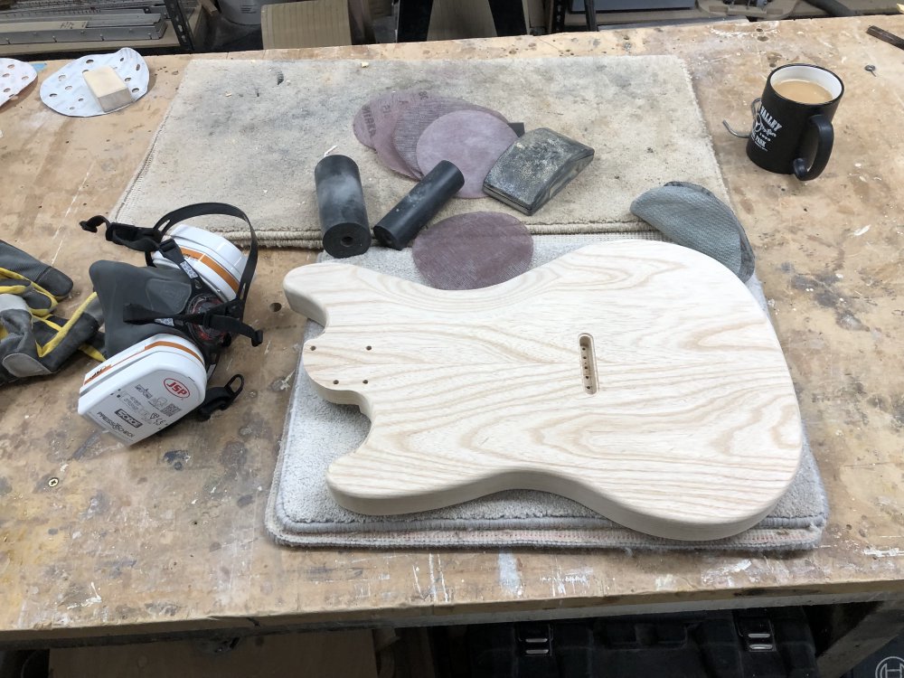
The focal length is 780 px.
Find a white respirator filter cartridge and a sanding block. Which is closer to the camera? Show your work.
White respirator filter cartridge: at (145, 388), depth: about 58.8 cm
Sanding block: at (536, 169), depth: about 75.6 cm
Depths: 58.8 < 75.6
Answer: white respirator filter cartridge
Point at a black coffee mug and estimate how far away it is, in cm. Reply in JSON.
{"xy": [795, 121], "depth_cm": 73.5}
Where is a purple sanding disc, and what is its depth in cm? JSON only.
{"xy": [473, 250], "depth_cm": 72.2}
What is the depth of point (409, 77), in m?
0.89
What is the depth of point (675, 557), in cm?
57.9
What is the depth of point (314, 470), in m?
0.61
